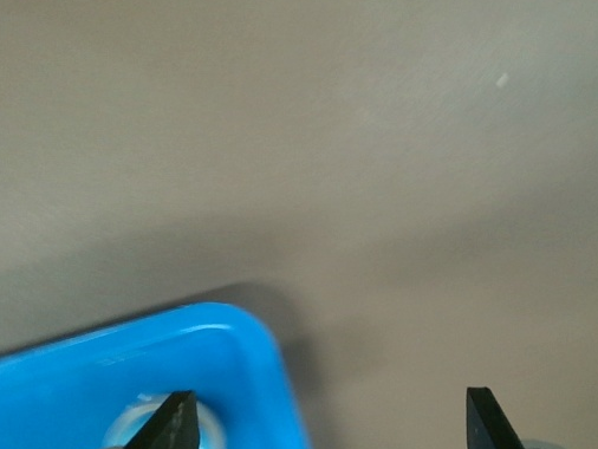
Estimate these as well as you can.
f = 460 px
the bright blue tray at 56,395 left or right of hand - left
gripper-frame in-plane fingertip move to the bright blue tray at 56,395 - 168 millimeters left / 49 millimeters down
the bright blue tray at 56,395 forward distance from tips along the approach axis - 99 millimeters
